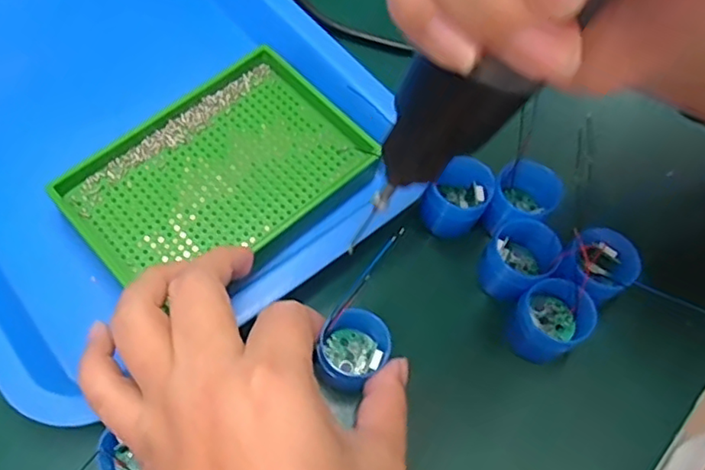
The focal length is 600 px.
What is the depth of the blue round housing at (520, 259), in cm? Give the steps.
Endpoints: (484, 292), (549, 227)
Real span ≈ 4.3 cm
Span in the image = √((549 - 484)² + (292 - 227)²) = 92 px
Depth = focal length × real span / span in the image = 600 × 4.3 / 92 = 28.0 cm
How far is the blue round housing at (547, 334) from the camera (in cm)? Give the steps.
Endpoints: (513, 350), (585, 291)
Real span ≈ 4.2 cm
Span in the image = √((585 - 513)² + (350 - 291)²) = 93 px
Depth = focal length × real span / span in the image = 600 × 4.2 / 93 = 27.1 cm
